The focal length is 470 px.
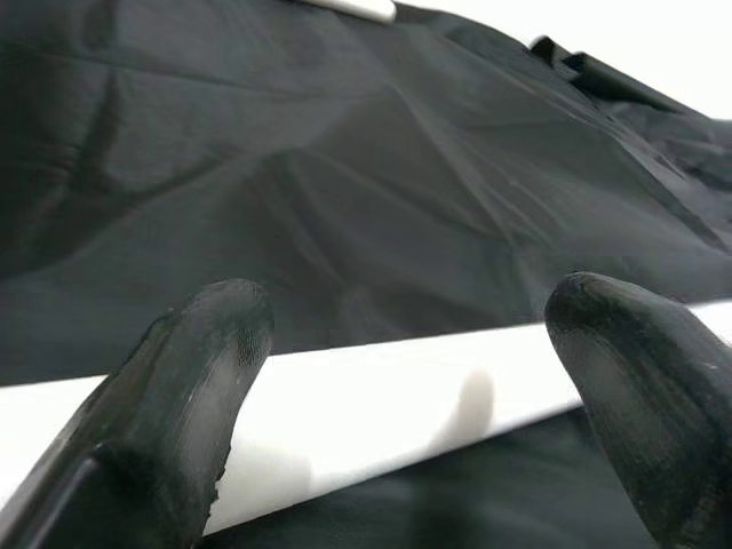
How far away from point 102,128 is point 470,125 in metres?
0.260

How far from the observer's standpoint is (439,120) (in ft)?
1.153

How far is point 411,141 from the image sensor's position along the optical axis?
0.999ft

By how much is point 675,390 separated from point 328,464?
7.4cm

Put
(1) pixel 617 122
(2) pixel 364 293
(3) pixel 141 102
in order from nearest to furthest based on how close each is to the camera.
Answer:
1. (2) pixel 364 293
2. (3) pixel 141 102
3. (1) pixel 617 122

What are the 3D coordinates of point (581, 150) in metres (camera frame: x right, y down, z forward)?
(0.186, -0.109, 0.412)

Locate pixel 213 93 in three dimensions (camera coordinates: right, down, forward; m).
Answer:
(-0.090, -0.103, 0.264)

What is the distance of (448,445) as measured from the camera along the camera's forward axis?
0.409 ft

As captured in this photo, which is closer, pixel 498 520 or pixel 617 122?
pixel 498 520

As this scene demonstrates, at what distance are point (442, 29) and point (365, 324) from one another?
0.482 m

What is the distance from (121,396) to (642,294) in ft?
0.264

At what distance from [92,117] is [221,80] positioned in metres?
0.089

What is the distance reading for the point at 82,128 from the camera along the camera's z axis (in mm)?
204

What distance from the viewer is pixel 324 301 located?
173 mm

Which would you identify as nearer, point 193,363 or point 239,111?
point 193,363

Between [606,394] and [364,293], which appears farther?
[364,293]

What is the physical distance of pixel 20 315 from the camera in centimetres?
13.2

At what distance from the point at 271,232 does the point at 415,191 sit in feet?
0.319

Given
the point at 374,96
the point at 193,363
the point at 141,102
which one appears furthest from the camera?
the point at 374,96

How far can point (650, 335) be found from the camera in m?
0.069

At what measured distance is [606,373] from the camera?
79 millimetres

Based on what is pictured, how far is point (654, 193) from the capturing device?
39.4 centimetres

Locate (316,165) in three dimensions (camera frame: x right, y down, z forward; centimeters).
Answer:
(-2.9, -5.6, 24.3)
